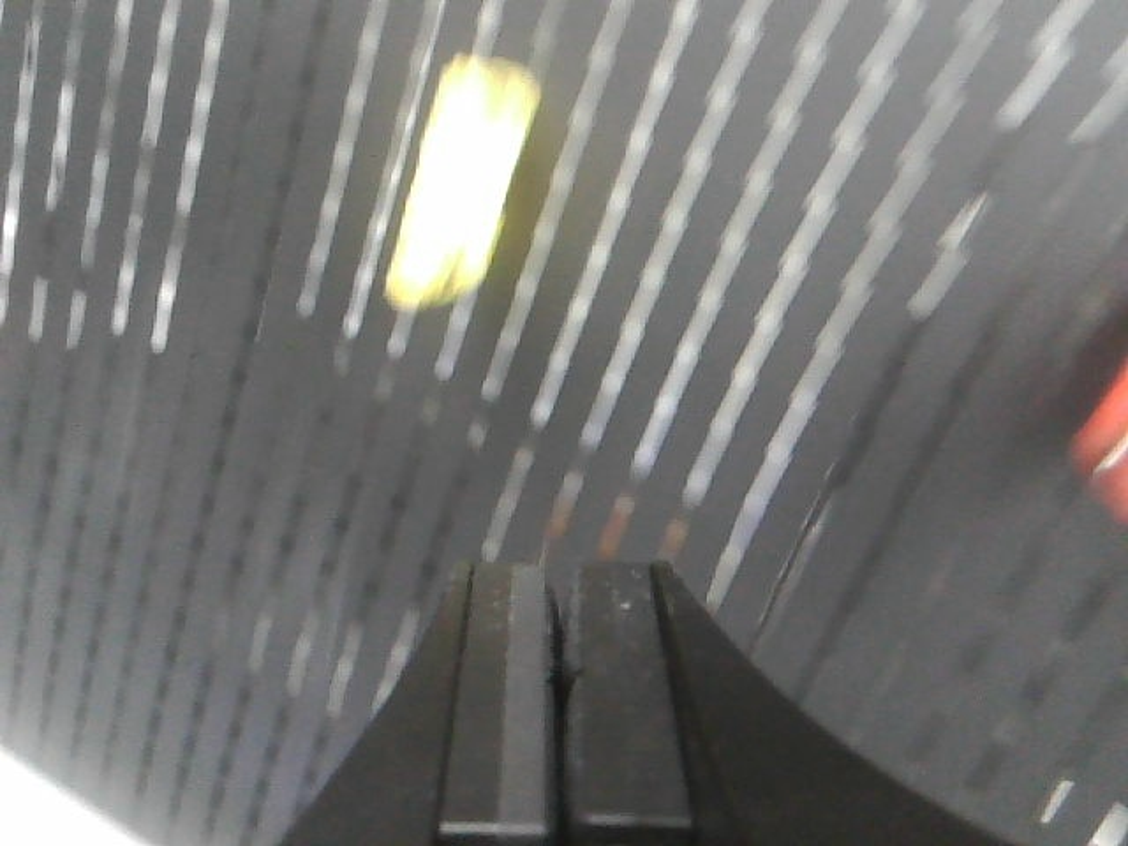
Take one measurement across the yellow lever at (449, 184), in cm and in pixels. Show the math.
Real span ≈ 2.3 cm
Edges: (414, 174), (505, 200)
Span in pixels = √((505 - 414)² + (200 - 174)²) = 95 px
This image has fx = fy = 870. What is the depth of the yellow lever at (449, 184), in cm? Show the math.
Distance = focal length · real span / span in pixels = 870 · 2.3 / 95 = 21.1 cm
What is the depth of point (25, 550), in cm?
33.4
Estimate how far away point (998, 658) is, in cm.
22.9
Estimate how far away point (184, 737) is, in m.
0.33
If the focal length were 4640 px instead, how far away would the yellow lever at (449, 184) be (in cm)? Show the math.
Distance = focal length · real span / span in pixels = 4640 · 2.3 / 95 = 112.3 cm
